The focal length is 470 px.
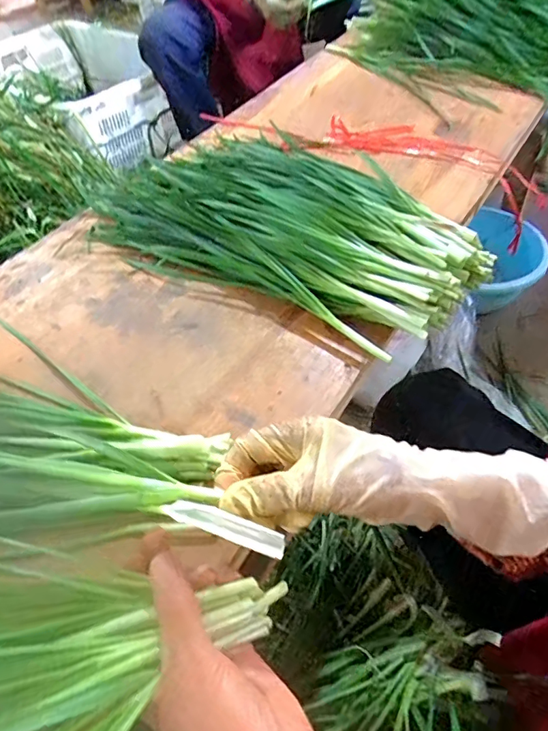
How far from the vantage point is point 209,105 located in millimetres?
1294

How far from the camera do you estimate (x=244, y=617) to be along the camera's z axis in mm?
248

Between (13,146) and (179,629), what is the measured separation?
0.916 m

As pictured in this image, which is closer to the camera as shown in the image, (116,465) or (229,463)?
(229,463)

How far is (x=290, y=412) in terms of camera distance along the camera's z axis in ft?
1.339

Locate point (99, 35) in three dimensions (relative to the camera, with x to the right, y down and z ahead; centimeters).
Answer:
(-58.6, -110.9, 159.2)

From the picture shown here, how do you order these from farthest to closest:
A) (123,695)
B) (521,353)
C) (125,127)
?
(125,127) > (521,353) > (123,695)

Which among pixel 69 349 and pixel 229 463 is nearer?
pixel 229 463

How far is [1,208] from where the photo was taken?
814 mm

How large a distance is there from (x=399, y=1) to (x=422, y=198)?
0.551 m

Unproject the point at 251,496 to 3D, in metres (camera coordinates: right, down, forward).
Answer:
(-0.012, 0.067, 0.243)

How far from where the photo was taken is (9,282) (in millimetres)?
558

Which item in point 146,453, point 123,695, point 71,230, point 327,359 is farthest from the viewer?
point 71,230

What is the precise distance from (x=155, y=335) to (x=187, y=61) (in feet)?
3.515

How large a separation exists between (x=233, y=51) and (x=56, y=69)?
0.726 meters

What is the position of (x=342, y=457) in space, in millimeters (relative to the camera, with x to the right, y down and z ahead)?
(36, 49, 251)

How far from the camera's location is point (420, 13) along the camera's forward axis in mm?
880

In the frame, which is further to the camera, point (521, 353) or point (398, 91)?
point (521, 353)

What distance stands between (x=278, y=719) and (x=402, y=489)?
0.122 meters

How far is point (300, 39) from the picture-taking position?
131.3cm

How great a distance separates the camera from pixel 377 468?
0.248 meters

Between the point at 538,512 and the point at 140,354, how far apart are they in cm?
35.8

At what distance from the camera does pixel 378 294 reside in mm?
428
